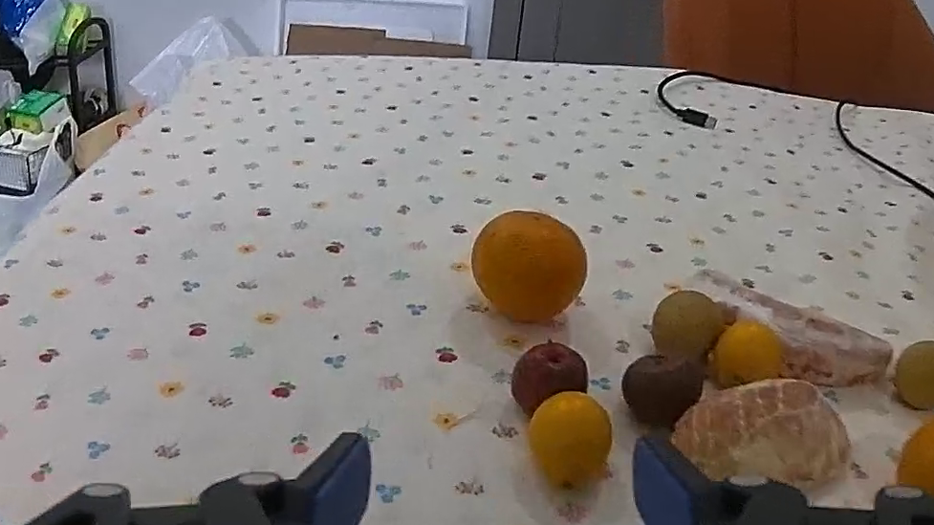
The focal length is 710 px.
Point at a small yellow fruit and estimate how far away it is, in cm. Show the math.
Location: (569, 427)
Opposite edges: (569, 392), (569, 488)
Span in the image = 488 - 392 = 96 px
Real span ~ 2.7 cm
Distance = focal length * real span / span in the image = 710 * 2.7 / 96 = 20.0 cm
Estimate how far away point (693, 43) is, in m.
0.61
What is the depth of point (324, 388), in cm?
22.1
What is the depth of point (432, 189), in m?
0.34
